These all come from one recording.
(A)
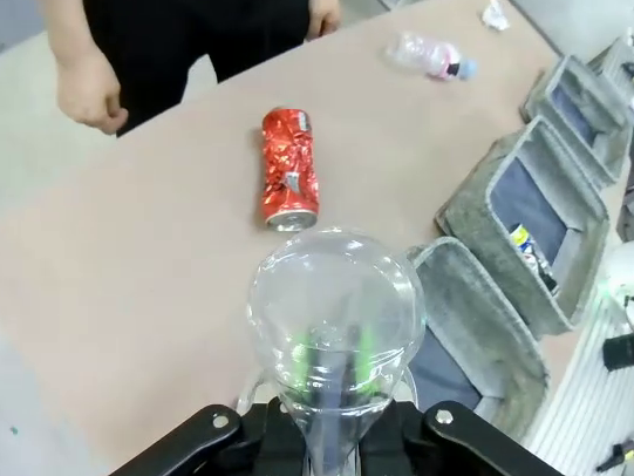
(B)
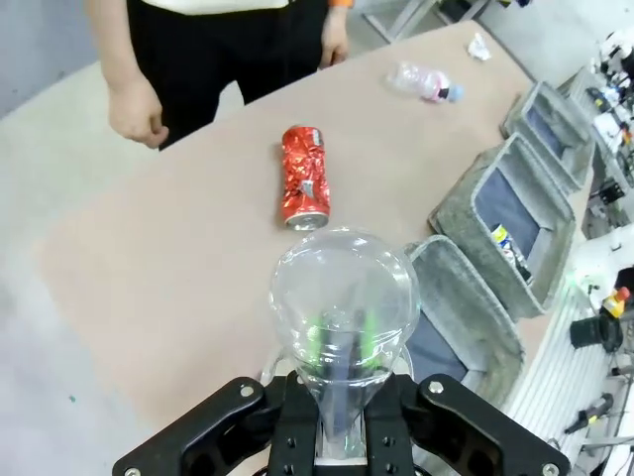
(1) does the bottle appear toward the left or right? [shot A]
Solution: right
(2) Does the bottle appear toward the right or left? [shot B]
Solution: right
